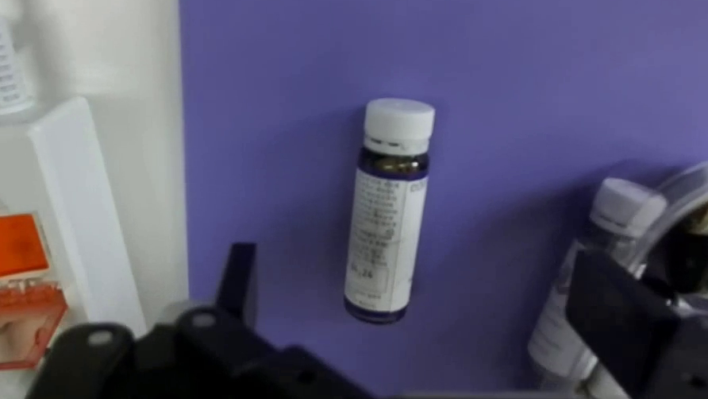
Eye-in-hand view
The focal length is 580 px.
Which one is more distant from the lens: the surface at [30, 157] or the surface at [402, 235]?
The surface at [402, 235]

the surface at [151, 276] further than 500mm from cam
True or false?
False

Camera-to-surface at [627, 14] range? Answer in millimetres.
197mm

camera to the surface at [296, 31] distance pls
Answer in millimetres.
191mm

